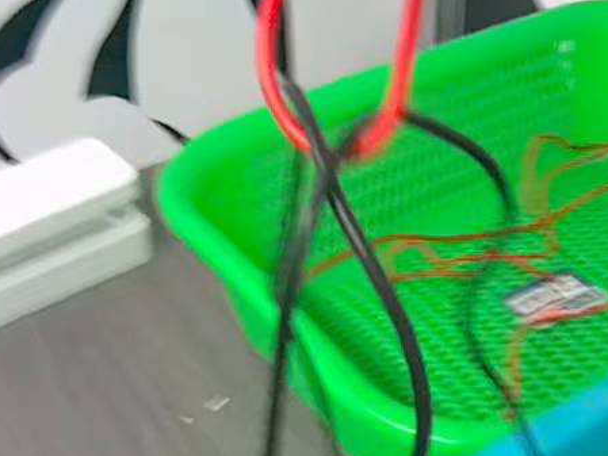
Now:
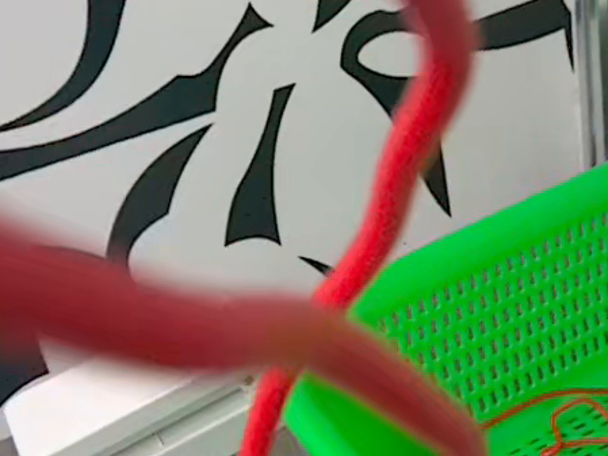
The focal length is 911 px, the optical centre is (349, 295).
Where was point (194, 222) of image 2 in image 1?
[55, 73]
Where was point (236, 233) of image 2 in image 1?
[95, 89]
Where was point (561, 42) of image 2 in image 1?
out of view
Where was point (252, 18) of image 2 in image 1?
out of view
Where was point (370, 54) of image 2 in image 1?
out of view
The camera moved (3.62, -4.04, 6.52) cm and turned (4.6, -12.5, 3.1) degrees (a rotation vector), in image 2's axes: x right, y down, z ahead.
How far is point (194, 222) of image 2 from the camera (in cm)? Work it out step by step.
Same point in image 1: (55, 73)
Lens distortion: small, but non-square pixels can throw off triangulation
Depth by eye ≈ 63.1 cm
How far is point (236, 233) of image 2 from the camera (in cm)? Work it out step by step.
Same point in image 1: (95, 89)
Lens distortion: small, but non-square pixels can throw off triangulation
Depth by eye ≈ 64.7 cm
